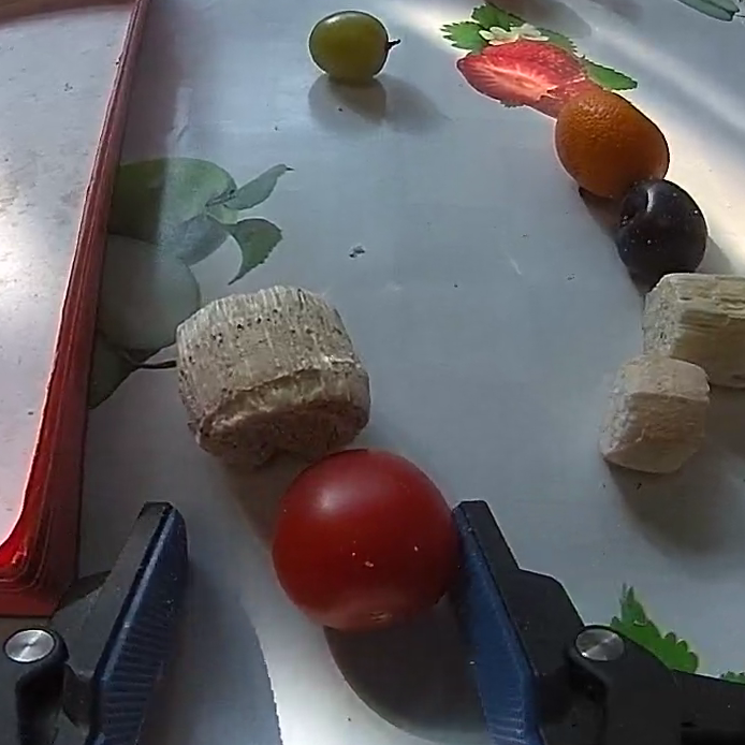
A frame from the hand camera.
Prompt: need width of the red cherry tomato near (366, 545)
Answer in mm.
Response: 30 millimeters

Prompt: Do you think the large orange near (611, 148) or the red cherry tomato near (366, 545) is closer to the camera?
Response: The red cherry tomato

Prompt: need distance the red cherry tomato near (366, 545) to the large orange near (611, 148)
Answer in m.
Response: 0.13 meters

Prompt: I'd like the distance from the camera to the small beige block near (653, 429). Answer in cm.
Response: 12 centimeters

